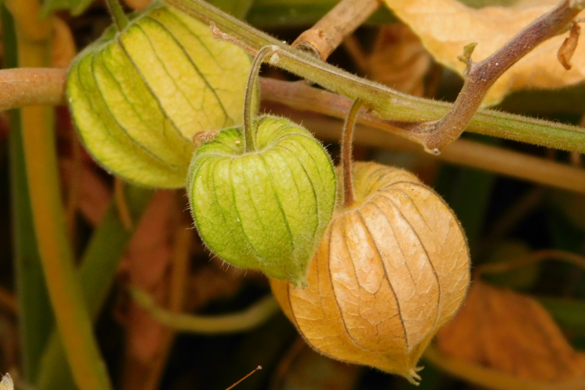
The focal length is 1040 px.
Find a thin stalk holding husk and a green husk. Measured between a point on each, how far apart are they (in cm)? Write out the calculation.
Thin stalk holding husk: pixel (348, 153), depth ≈ 18.2 cm
Green husk: pixel (263, 197), depth ≈ 16.0 cm
Offset across the image ≈ 1.6 cm
Depth offset = 18.2 − 16.0 = 2.2 cm
Total distance = √(offset across the image² + depth offset²) = √(1.6² + 2.2²) = 2.7 cm
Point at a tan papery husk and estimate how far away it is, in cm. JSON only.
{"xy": [382, 274], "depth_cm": 17.6}
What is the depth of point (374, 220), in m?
0.177
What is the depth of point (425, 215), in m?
0.178
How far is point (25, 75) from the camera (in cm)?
18.5
